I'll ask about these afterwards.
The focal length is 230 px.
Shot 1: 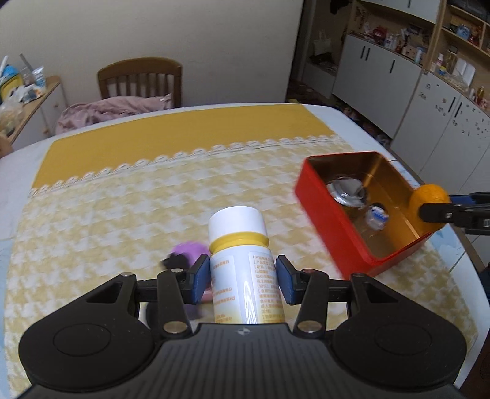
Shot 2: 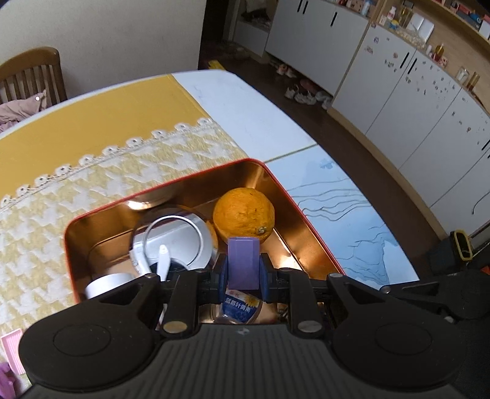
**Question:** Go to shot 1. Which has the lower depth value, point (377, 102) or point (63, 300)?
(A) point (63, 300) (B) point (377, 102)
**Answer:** (A)

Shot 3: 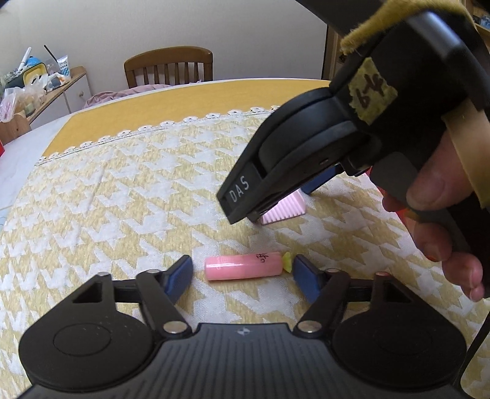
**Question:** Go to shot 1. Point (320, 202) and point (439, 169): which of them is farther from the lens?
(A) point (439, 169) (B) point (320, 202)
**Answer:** (A)

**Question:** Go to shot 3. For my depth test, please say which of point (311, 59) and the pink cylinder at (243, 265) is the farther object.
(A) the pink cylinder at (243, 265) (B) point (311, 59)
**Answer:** (B)

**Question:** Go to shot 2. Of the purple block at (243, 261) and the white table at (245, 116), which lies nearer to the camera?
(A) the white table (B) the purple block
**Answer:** (B)

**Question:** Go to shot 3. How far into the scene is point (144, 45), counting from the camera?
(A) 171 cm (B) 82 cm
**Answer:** (B)

